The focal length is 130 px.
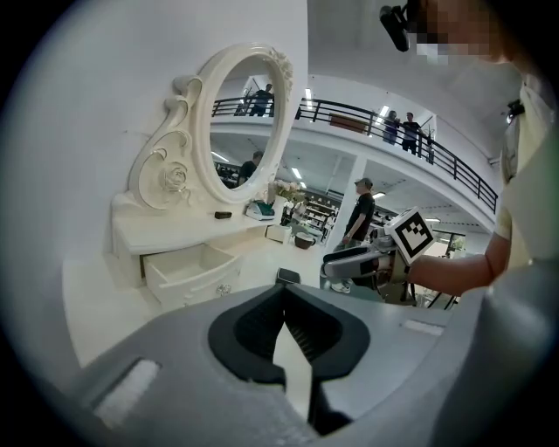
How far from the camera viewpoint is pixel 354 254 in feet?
0.811

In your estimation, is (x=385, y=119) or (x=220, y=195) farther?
(x=385, y=119)

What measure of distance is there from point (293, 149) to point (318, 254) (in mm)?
3397

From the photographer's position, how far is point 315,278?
41.6cm

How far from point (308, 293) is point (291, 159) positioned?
444.3cm

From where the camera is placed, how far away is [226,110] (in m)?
3.149

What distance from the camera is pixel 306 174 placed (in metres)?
4.611

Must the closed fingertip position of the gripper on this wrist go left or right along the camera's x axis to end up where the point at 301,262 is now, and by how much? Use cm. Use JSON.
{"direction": "right", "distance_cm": 7.4}

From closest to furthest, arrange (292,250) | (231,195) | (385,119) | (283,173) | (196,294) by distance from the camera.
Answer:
(196,294) → (231,195) → (292,250) → (385,119) → (283,173)

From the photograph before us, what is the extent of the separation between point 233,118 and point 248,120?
54.3 cm

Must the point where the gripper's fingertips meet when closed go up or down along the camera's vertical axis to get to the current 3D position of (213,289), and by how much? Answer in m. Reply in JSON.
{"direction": "down", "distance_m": 0.051}

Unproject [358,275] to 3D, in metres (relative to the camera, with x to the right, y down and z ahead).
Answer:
(0.123, 0.088, 0.185)

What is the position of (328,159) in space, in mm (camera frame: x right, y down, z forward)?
(1236, -1593, 3149)

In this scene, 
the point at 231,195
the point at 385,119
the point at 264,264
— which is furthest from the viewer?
the point at 385,119

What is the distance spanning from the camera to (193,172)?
0.967 feet

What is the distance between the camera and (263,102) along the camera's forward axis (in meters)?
3.057

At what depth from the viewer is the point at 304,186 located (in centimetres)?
501.7

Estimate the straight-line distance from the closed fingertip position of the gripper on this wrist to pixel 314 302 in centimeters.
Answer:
4.0

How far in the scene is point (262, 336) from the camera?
0.069 meters

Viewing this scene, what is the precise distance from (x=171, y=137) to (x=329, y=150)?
9.929 ft

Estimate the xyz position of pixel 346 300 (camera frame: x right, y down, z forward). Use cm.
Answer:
(4.1, 5.0, 7.0)

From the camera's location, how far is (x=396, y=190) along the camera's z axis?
303.6cm

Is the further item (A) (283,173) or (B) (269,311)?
(A) (283,173)

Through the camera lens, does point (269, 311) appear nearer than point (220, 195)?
Yes

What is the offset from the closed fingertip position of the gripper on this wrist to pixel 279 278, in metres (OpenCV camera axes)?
(-0.011, 0.093, 0.207)

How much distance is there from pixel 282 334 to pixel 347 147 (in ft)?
9.972

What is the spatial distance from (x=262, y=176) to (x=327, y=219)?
4350 millimetres
